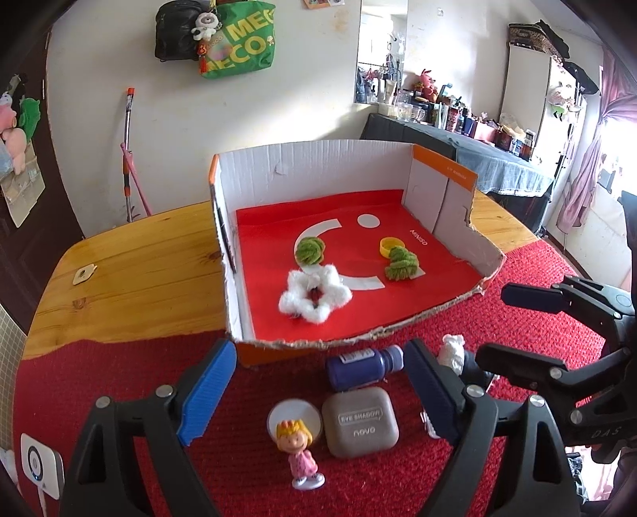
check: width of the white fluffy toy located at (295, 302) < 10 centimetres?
yep
